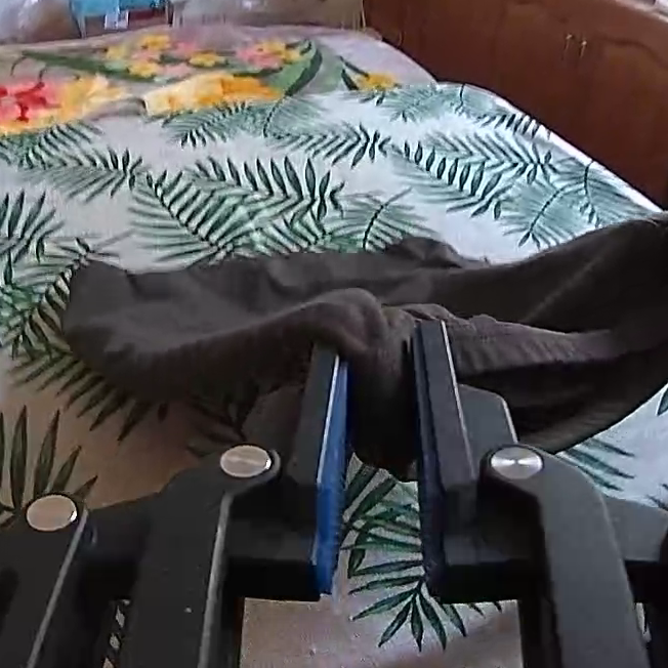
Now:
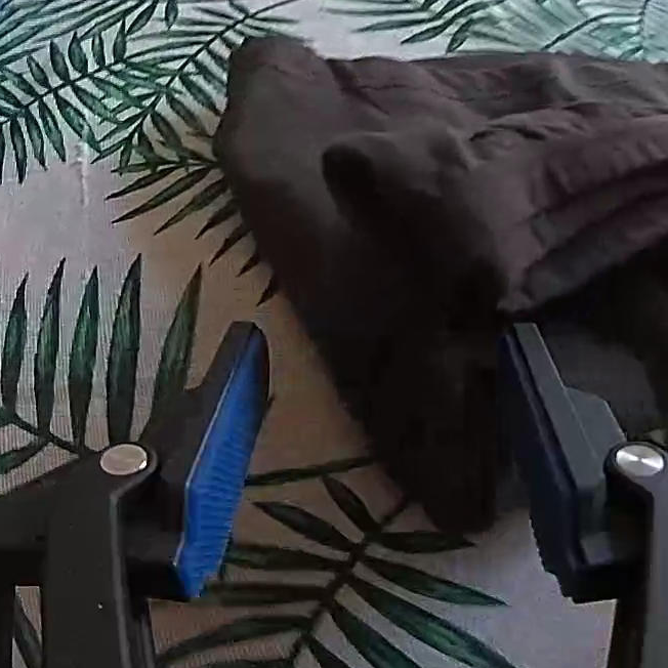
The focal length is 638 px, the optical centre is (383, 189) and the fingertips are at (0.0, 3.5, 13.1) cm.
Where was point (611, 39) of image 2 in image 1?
[338, 247]
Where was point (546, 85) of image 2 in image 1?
[260, 278]
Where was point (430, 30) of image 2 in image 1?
[207, 255]
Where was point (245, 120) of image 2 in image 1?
[80, 323]
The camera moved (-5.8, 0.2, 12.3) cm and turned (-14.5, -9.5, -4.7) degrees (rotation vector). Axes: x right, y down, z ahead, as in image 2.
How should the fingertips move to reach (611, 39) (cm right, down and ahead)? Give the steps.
Same point in image 1: (338, 247)
Lens distortion: too large to triangulate
Estimated depth ≈ 25.2 cm
Right of the camera ≈ 9.6 cm
Down from the camera ≈ -6.3 cm
Offset = (right, down, depth) - fingertips = (9.6, -6.3, 25.2) - (0.0, 3.5, 13.1) = (9.6, -9.8, 12.1) cm
Would closing now pinch that exact spot? no
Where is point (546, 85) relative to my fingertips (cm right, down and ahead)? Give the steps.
Same point in image 1: (260, 278)
Lens distortion: small
With the camera's turn undone = (260, 278) rotated by (14.5, 9.5, 4.7) degrees = (368, 109)
Disparity in x = 368 - 546 = -178 px
Pixels from centre = 368 - 383 = -15 px
Depth = (focal length · move right - pixels from centre · move ahead) / disparity = (638 · (-5.8) - (-15) · 12.3) / (-178) = (-3700.4 - (-184.5)) / (-178) = -3515.9 / (-178) = 19.8 cm
Right of the camera ≈ 5.2 cm
Down from the camera ≈ -3.3 cm
Offset = (right, down, depth) - fingertips = (5.2, -3.3, 19.8) - (0.0, 3.5, 13.1) = (5.2, -6.8, 6.7) cm
Would closing now pinch that exact spot? no
